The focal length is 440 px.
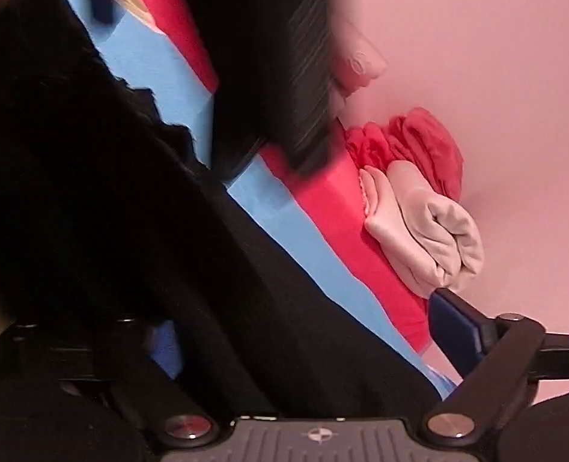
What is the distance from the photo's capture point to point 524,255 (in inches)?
38.79

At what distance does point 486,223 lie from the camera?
1.255m

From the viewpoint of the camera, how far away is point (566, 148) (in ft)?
4.166

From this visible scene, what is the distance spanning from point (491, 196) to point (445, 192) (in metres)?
0.241

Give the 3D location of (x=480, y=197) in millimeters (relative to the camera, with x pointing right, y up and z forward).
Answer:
(657, 105, 1420)

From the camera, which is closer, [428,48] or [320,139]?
[320,139]

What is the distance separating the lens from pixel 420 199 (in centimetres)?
84.3

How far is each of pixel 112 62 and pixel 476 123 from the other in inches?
54.22

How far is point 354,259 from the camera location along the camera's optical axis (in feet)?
2.808

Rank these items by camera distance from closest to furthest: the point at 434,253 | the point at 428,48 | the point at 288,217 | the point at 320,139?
the point at 320,139 → the point at 288,217 → the point at 434,253 → the point at 428,48

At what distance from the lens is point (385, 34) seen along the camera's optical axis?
1345 mm

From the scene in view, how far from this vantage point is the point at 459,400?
0.210 feet

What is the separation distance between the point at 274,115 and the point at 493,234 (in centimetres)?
120.5

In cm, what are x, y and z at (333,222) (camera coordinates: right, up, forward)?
(9.0, 1.5, 84.4)

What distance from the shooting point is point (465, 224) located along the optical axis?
0.826 metres

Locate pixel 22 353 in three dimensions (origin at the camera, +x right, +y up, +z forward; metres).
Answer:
(-0.052, -0.025, 0.076)

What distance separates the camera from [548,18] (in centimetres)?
122.7

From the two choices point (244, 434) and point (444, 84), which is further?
point (444, 84)

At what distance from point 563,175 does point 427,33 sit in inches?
24.82

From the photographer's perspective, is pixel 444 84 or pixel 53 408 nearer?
pixel 53 408

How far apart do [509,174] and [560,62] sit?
0.441 meters

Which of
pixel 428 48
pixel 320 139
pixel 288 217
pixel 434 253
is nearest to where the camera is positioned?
pixel 320 139

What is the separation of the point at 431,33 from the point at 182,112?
4.198ft
